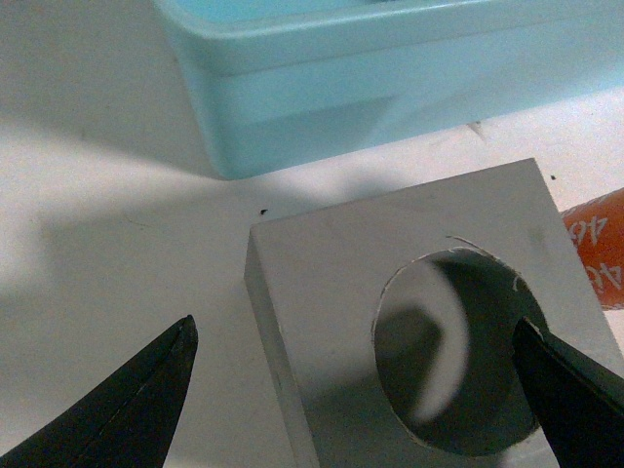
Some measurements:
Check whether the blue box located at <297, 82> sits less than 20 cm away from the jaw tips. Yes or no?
yes
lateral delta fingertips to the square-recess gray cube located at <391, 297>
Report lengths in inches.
0.5 in to the right
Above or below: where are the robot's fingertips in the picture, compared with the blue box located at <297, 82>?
below
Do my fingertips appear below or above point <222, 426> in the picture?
above
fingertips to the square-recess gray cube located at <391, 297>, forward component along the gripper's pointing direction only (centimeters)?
0.5 cm
